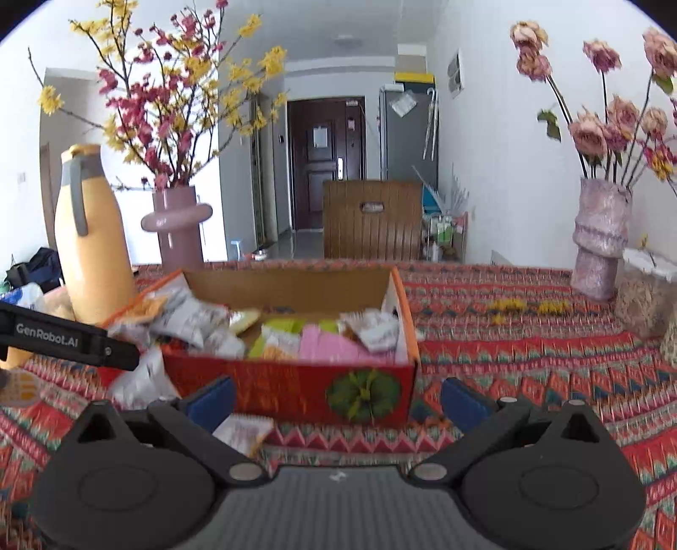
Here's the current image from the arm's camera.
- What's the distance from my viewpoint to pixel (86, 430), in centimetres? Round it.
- 6 cm
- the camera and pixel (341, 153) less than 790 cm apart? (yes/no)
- yes
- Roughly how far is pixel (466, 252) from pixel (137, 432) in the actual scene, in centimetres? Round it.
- 210 cm
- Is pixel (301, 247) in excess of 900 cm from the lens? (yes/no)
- no
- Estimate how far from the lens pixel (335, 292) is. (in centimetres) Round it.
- 44 cm
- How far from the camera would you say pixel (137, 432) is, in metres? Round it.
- 0.07 m
